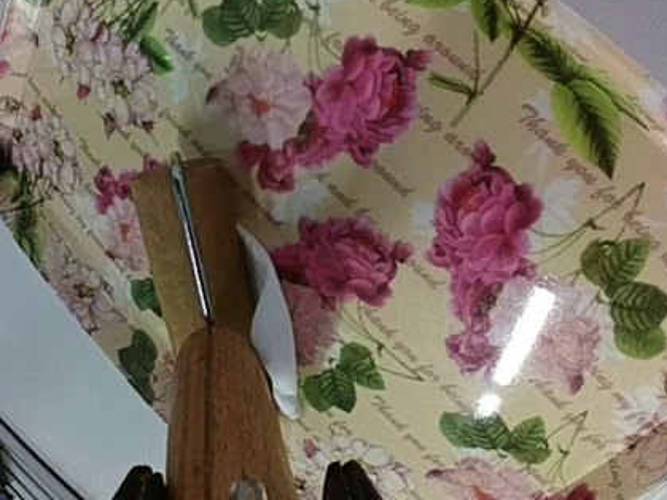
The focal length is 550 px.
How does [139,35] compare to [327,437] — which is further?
[327,437]

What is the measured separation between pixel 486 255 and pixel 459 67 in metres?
0.045

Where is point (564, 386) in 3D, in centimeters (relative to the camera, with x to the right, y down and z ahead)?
(6.1, 3.6, 13.4)

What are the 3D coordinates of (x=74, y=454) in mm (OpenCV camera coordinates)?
(-159, 133, 304)

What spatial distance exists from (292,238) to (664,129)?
10.2cm

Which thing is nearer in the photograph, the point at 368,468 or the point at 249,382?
the point at 249,382

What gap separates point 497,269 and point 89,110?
148 mm

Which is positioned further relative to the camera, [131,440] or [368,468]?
[131,440]

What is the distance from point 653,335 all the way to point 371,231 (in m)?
0.078

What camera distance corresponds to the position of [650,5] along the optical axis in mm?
95

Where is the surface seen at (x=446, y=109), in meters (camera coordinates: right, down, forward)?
(0.027, -0.032, 0.124)

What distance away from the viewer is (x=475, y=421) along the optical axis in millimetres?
151

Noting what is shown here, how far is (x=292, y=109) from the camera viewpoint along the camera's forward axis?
14.2 cm

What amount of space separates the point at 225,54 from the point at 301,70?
0.082ft

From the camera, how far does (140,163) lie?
6.94 inches

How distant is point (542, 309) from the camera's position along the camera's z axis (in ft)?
0.428

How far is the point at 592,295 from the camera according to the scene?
12.3 cm

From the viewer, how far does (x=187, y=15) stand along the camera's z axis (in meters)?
0.146

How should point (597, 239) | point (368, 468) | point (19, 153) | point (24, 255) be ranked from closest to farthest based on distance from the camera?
point (597, 239), point (368, 468), point (19, 153), point (24, 255)

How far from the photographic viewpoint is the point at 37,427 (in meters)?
0.322

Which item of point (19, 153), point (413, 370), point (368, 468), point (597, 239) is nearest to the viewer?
point (597, 239)

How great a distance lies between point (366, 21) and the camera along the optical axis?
0.408 ft

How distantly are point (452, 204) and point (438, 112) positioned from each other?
0.023m
